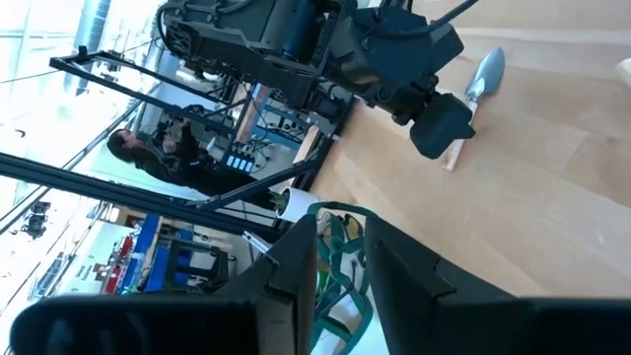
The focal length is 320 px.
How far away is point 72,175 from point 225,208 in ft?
1.071

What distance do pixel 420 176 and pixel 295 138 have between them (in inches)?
66.21

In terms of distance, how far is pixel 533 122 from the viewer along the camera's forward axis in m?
0.338

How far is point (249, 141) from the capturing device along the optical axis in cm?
213.2

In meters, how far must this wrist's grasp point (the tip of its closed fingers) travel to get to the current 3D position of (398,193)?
0.405

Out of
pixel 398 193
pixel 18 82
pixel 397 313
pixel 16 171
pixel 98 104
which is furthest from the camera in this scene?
pixel 98 104

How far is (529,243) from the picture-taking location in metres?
0.304

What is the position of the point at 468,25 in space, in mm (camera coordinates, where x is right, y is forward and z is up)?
(231, 474, 224)

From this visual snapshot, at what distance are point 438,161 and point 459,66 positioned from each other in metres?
0.146

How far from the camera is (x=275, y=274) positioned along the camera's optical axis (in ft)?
0.216

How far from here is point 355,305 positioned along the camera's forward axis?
1.089 ft

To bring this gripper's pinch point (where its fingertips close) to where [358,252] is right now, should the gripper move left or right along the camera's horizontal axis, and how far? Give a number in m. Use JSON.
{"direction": "right", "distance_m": 0.038}

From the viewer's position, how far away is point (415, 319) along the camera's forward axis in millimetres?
68

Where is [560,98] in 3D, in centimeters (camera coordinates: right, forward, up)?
(24.9, 32.1, 7.8)

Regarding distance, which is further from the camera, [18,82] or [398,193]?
[18,82]

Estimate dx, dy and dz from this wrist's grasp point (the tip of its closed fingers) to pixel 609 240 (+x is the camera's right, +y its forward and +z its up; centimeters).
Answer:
(22.4, 14.3, -3.3)

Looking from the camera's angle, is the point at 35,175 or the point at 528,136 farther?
the point at 35,175

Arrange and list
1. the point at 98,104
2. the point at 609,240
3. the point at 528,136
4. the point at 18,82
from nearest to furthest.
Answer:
1. the point at 609,240
2. the point at 528,136
3. the point at 18,82
4. the point at 98,104

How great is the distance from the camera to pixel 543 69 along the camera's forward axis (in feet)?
1.137

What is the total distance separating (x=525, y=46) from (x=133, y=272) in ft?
15.848

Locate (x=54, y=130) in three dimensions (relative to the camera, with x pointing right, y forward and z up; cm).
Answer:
(-355.9, 435.2, 60.8)

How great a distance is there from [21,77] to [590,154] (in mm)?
5275

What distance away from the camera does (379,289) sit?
9.1 centimetres

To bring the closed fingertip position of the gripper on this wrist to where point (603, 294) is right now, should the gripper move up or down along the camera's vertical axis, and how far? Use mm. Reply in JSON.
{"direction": "down", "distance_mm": 74}

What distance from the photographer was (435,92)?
1.134ft

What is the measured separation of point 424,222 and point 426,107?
16.5 centimetres

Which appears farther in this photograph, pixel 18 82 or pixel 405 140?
pixel 18 82
